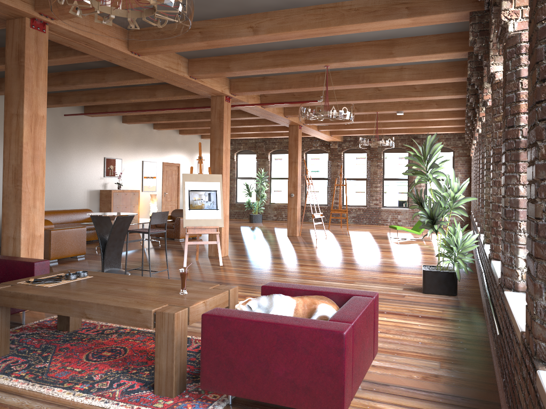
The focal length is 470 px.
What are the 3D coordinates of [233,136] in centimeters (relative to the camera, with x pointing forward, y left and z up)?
(1709, 142, 169)

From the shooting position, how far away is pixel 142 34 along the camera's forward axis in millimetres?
3147

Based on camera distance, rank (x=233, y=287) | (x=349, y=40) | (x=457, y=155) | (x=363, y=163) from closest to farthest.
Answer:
1. (x=233, y=287)
2. (x=349, y=40)
3. (x=457, y=155)
4. (x=363, y=163)

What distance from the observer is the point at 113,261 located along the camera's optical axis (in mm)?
7023

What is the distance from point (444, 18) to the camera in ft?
16.0

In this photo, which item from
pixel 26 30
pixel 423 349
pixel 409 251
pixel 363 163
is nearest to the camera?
pixel 423 349

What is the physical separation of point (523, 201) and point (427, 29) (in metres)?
3.60

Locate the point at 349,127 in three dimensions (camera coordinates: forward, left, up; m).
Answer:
(14.03, -2.27, 1.64)

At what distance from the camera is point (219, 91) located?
863 centimetres

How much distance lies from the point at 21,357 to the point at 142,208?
1105cm

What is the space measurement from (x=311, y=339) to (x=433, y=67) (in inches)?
244

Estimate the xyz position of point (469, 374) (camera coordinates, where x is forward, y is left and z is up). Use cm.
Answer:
(346, -144, -140)

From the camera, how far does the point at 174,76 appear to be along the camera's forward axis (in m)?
7.47

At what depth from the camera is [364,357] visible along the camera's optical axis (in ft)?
9.74

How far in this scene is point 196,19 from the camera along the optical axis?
19.0 feet

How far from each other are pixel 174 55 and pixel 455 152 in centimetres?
1174

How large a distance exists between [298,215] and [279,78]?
5.43 meters

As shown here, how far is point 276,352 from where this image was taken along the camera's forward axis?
8.51 feet

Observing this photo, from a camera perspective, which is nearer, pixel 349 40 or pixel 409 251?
pixel 349 40

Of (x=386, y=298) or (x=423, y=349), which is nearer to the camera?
(x=423, y=349)

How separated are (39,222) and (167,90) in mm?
4956

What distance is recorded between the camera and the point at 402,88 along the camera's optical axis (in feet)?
30.1

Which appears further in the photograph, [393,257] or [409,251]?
[409,251]
